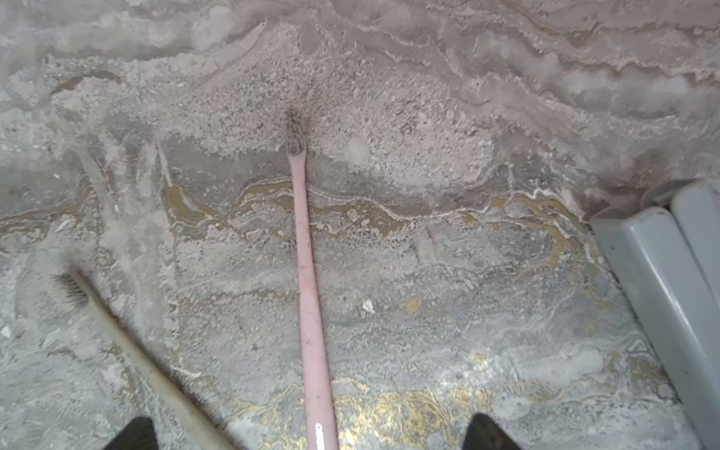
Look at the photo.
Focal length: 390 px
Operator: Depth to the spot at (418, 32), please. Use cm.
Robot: approximately 19.3cm
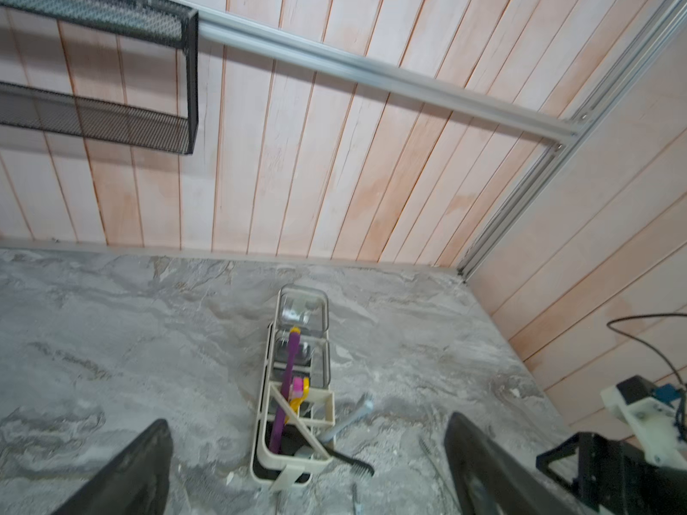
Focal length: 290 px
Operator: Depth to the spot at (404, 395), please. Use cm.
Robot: approximately 50.7cm
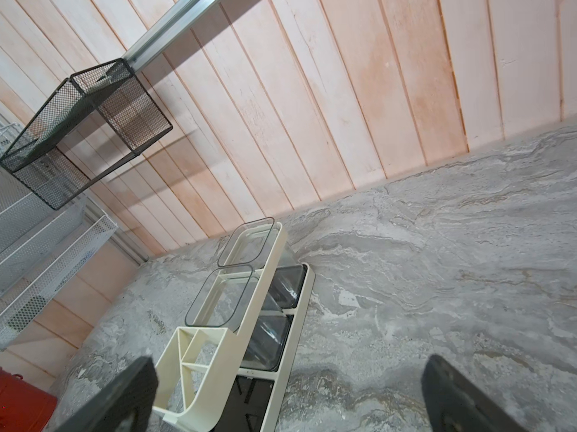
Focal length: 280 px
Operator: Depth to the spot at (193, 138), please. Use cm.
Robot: approximately 61.5cm
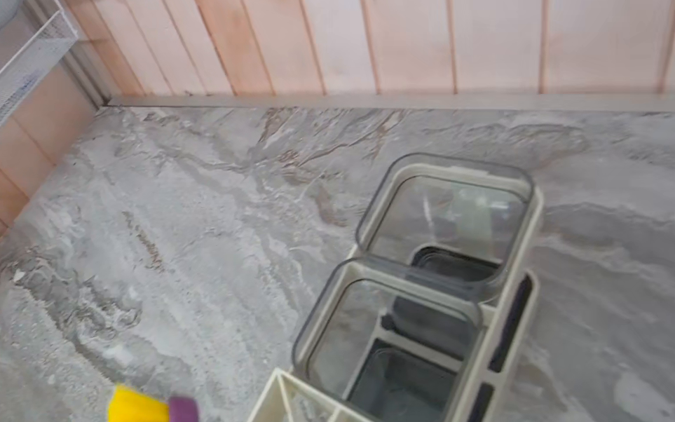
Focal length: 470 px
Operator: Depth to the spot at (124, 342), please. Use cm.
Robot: approximately 43.7cm
